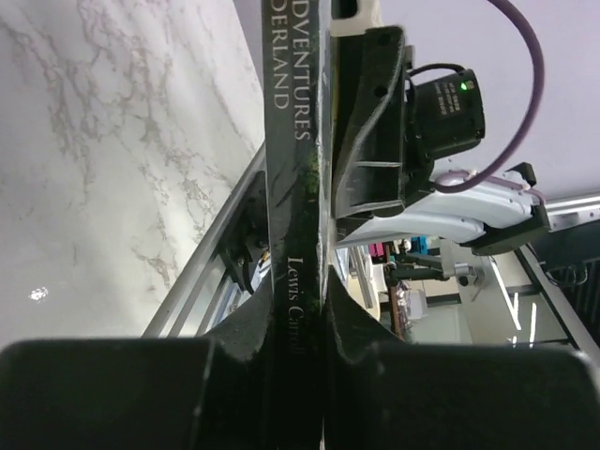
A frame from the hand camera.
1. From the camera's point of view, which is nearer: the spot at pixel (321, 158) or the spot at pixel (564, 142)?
spot at pixel (321, 158)
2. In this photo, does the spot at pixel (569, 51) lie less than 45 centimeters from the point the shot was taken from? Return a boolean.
False
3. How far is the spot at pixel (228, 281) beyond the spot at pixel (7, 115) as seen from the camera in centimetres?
20.8
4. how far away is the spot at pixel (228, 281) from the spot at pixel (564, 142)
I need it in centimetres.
68.4
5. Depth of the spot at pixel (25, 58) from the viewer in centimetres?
21.3
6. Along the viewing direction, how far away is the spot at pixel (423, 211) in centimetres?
44.8
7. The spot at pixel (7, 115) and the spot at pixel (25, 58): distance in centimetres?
4.2
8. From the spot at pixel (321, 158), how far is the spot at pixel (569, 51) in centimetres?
73.3
